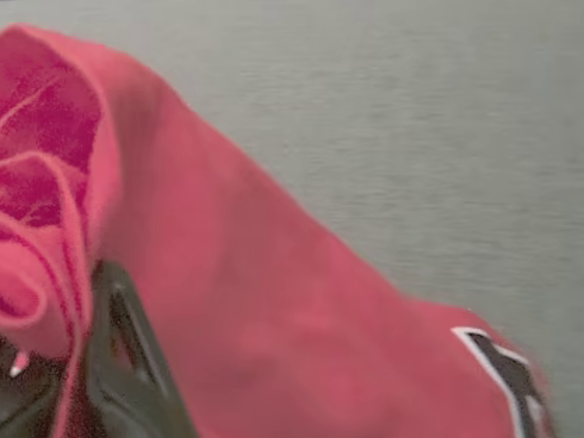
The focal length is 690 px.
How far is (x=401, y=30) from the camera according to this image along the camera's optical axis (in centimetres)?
35.9

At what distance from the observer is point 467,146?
30.7 cm

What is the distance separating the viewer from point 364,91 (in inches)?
12.88

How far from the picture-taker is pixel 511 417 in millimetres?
206

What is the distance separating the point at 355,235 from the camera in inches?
10.90

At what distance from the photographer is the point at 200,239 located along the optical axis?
13.6cm

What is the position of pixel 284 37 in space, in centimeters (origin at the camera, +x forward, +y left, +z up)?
(35.5, 0.4, 8.9)

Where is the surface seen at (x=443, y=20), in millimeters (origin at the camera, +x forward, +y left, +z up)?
(363, -67, 93)

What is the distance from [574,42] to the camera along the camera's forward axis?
351mm

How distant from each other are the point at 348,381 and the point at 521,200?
0.156 m

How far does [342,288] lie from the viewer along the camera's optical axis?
0.169 m

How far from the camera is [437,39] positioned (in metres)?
0.352

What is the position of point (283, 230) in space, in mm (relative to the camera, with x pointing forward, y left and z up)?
(160, 2, -3)

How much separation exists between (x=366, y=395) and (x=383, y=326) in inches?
0.85
